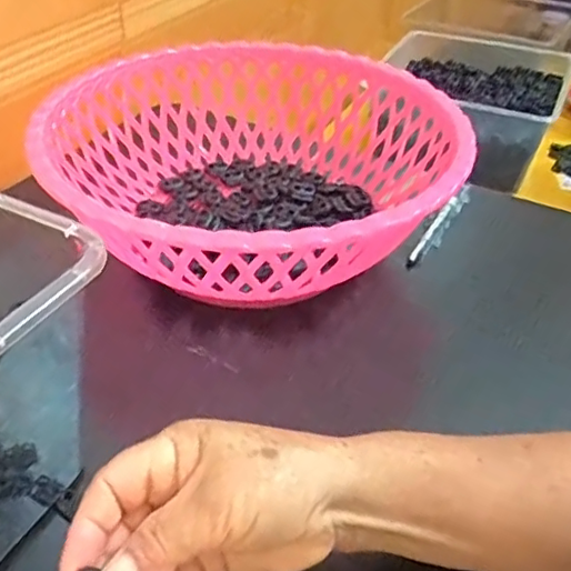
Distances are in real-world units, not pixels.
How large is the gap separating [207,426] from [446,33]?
3.235 feet

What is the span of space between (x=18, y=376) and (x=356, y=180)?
1.177 ft

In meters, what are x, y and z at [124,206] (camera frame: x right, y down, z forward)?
(-0.128, -0.064, 0.521)

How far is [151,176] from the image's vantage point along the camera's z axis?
0.556 metres

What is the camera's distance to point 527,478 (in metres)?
0.293

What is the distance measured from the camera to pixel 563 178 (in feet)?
3.416

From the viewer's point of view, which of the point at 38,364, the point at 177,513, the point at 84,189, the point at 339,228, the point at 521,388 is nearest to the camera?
the point at 177,513

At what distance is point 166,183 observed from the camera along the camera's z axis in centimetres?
55.3

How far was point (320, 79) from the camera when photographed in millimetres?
570

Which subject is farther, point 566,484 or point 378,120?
point 378,120

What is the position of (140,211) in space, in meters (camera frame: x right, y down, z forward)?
(-0.115, -0.059, 0.519)

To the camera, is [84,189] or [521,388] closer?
[84,189]

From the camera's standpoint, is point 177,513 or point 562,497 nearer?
point 177,513

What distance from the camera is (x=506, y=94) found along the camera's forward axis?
107.9cm

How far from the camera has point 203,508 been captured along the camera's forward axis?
25.0 cm

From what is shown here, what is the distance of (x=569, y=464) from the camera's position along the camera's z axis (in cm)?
30.1

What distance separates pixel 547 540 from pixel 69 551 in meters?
0.198

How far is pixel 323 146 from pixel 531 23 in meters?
1.867

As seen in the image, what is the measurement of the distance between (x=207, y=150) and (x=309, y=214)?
0.134 metres

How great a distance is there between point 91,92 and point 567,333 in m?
0.901

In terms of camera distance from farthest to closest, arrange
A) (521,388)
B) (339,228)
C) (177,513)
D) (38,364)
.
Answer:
(521,388), (339,228), (38,364), (177,513)

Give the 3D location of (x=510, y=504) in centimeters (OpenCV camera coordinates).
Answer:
(9.5, 9.3, 28.5)

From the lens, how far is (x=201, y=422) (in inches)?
10.89
